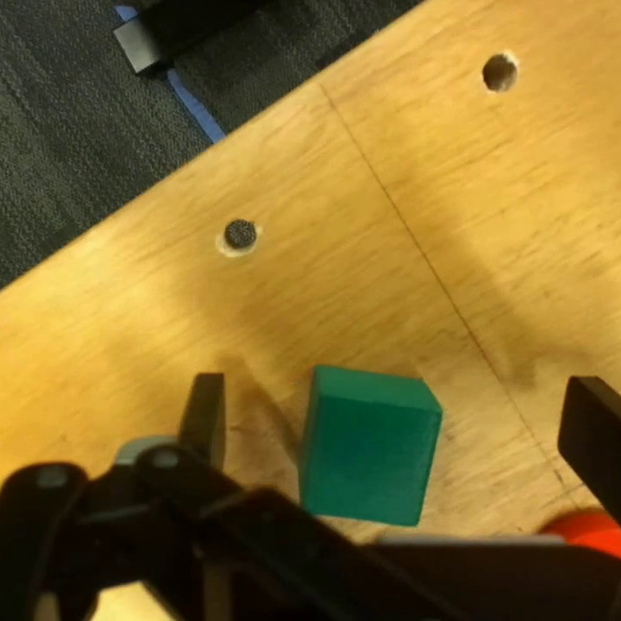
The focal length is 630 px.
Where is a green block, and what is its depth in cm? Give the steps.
Position in the image: (370, 452)
Edge pixels: (359, 520), (379, 373)
Size in the image = sqrt((379 - 359)^2 + (520 - 373)^2) = 148 px
True size ≈ 3.9 cm
Depth = focal length * true size / size in the image = 630 * 3.9 / 148 = 16.6 cm
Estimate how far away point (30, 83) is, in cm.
99.3
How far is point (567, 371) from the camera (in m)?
0.18
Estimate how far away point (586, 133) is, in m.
0.17
